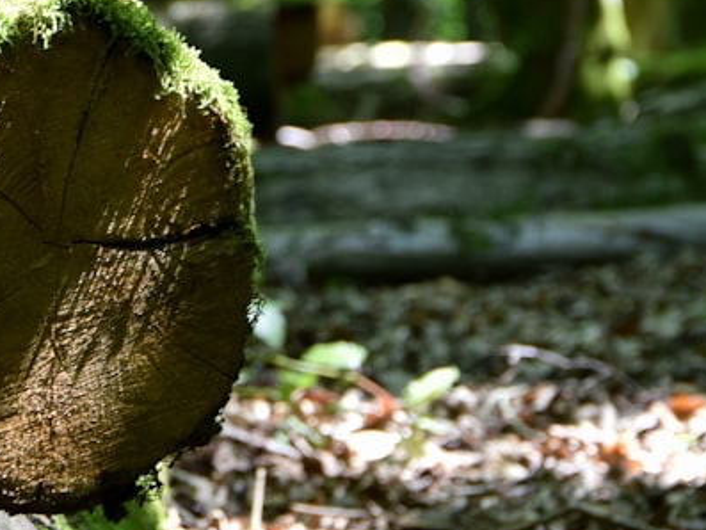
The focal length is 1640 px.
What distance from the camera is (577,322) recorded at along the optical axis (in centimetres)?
637

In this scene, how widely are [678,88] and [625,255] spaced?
10.6 feet

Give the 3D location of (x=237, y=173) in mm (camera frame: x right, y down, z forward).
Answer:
(-201, -159, 2838)

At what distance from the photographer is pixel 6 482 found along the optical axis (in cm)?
273

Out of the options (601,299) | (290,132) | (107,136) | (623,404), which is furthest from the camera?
(290,132)

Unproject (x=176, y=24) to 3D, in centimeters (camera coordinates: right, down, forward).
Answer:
(-82, -112, 756)

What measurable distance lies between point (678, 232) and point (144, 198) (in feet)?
15.8

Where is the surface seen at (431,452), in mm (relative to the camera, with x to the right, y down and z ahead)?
(236, 572, 5059)

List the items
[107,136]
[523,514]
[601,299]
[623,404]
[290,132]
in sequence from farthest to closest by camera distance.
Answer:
[290,132] → [601,299] → [623,404] → [523,514] → [107,136]

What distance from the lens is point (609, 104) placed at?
363 inches

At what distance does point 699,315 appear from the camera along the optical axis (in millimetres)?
6374

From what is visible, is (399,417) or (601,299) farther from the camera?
(601,299)

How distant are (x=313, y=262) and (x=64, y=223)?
4329mm

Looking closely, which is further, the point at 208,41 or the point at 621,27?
the point at 621,27

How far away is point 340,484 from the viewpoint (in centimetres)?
481

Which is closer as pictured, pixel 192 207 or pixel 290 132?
pixel 192 207

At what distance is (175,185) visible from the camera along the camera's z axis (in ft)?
9.05

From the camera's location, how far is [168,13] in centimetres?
778

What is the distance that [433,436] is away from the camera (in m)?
5.14

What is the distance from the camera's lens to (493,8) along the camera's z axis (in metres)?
10.8

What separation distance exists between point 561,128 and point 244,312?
5409 mm

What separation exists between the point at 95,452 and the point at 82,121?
60cm

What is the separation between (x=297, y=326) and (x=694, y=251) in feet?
6.21
